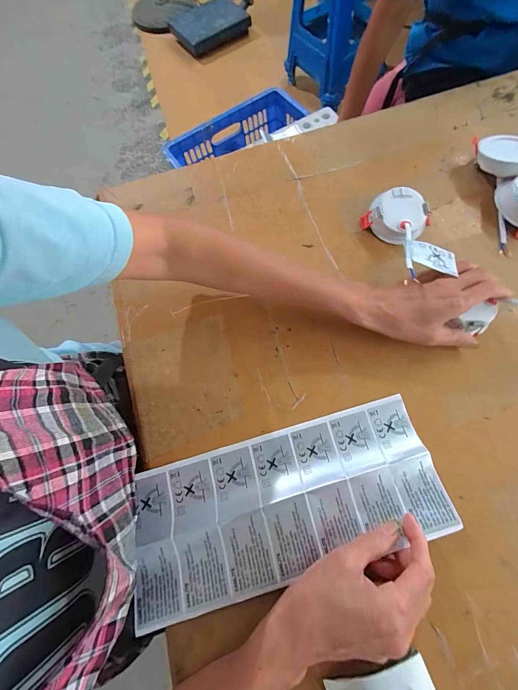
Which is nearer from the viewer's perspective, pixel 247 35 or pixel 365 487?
pixel 365 487

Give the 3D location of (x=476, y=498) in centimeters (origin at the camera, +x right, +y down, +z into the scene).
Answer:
(21.1, 14.5, 29.3)

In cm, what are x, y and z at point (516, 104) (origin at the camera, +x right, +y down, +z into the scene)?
(40.6, -37.8, 40.8)

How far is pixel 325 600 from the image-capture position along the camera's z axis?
24.3 cm

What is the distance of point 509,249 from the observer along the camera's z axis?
13.71 inches

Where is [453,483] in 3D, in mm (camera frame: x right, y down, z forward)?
(193, 133, 299)

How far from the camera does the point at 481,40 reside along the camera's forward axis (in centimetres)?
55.6

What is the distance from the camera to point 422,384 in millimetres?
324

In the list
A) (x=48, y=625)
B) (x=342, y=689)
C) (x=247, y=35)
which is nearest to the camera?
(x=48, y=625)

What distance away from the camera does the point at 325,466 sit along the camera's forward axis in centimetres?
31.2

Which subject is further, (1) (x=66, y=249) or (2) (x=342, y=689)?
(2) (x=342, y=689)

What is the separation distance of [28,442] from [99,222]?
0.524ft

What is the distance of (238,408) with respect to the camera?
338 millimetres

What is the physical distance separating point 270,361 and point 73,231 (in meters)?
0.22

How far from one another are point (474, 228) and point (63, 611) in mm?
534

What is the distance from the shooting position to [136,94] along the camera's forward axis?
1.79m

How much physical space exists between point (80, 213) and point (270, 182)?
0.905 ft

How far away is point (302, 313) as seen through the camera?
1.192 ft

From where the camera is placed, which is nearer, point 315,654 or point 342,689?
point 315,654

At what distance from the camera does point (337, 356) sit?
345mm

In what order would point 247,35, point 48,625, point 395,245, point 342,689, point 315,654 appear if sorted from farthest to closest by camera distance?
point 247,35 → point 395,245 → point 342,689 → point 315,654 → point 48,625

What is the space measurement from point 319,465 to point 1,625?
0.771 feet

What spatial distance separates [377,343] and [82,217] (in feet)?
1.01
